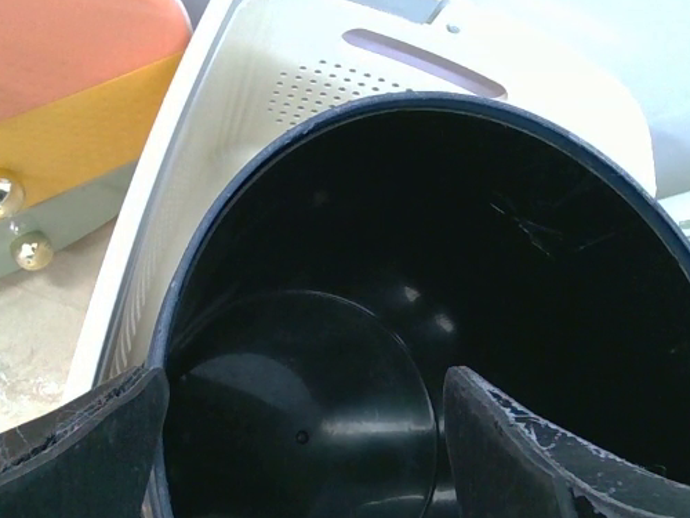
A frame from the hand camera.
[request] Which one is more in the foreground, the black bucket @ (457, 289) or the spot at pixel (68, 413)?
[reply] spot at pixel (68, 413)
[request] Pick the nearer of the spot at pixel (400, 247) and the spot at pixel (649, 352).
[reply] spot at pixel (649, 352)
[request] Can you tell me which is farther away, the spot at pixel (534, 452) or the spot at pixel (7, 165)?
[reply] spot at pixel (7, 165)
[request] Find the distance between the spot at pixel (402, 453) and the camera. I need it in centimetres. Number only.
[reply] 41.9
